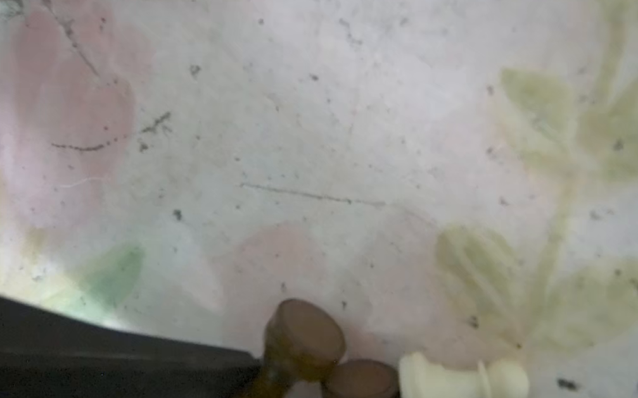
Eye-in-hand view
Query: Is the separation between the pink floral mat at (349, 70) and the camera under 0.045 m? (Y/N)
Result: N.
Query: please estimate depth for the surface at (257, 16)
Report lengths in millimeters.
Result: 104
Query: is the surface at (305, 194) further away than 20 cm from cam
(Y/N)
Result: N.
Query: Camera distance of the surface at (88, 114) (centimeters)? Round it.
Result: 13
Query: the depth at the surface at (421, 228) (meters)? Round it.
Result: 0.09
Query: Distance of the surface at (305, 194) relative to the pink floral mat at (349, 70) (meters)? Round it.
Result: 0.03
